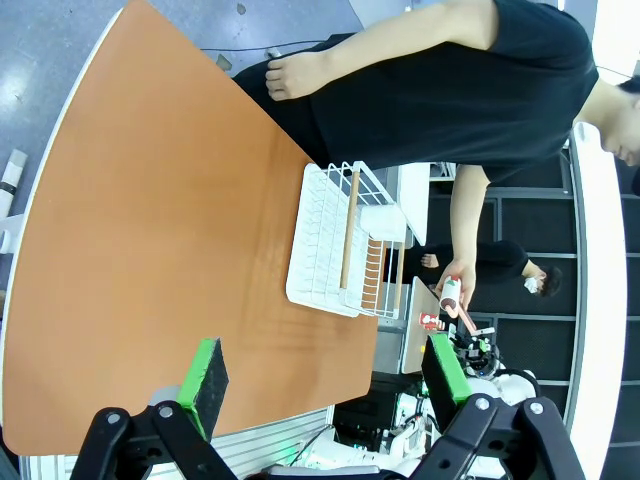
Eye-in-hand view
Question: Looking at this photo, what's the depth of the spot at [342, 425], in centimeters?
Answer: ~197 cm.

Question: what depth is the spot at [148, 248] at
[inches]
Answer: ~17 in.

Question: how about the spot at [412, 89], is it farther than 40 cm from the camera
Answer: Yes.

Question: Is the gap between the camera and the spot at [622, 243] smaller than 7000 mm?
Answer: Yes.

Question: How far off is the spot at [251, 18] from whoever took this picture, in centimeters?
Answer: ~178 cm.

